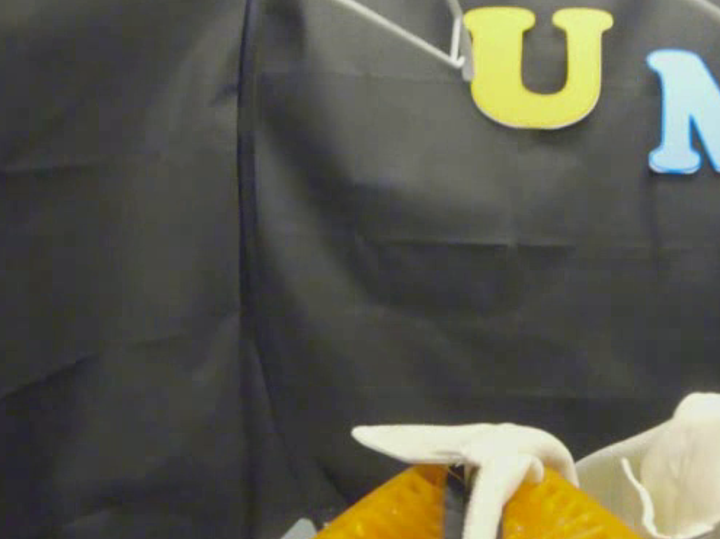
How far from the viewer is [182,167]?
33.44 inches

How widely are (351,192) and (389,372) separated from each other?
43.5 centimetres

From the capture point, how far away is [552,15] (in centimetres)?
76.0

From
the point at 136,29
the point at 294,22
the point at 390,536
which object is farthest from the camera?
the point at 294,22

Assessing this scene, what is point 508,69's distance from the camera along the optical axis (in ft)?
2.561

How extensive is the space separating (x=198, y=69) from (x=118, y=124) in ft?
0.770

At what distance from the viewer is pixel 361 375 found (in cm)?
100.0

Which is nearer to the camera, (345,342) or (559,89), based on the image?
(559,89)

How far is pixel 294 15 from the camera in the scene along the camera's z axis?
86.9cm

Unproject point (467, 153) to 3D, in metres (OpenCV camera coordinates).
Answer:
(0.200, -0.250, 0.837)

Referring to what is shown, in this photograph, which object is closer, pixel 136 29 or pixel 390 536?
pixel 390 536

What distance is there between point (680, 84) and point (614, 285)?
47.8cm

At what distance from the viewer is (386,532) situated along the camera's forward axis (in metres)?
0.098

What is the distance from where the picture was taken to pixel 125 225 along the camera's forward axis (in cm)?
76.4

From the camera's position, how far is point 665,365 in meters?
0.735

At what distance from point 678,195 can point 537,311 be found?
0.369 m

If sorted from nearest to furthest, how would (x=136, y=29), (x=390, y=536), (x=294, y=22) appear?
(x=390, y=536)
(x=136, y=29)
(x=294, y=22)

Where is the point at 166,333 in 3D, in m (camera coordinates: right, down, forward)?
(-0.387, 0.149, 0.861)

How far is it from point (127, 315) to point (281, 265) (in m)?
0.357

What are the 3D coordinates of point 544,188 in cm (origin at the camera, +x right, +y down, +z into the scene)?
(33.7, -16.8, 79.1)

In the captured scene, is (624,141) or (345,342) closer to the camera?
(624,141)

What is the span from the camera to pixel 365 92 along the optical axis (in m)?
0.884

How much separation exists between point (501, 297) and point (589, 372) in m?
0.246
